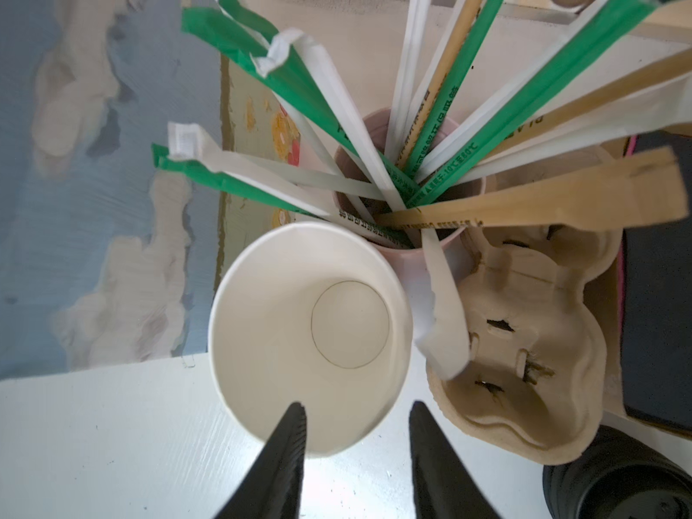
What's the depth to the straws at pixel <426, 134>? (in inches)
6.7

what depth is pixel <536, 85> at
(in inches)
4.2

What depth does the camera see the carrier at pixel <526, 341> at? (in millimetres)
228

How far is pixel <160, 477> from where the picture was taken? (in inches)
10.9

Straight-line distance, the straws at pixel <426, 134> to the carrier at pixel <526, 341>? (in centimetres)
17.0

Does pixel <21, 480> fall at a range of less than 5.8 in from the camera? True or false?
false

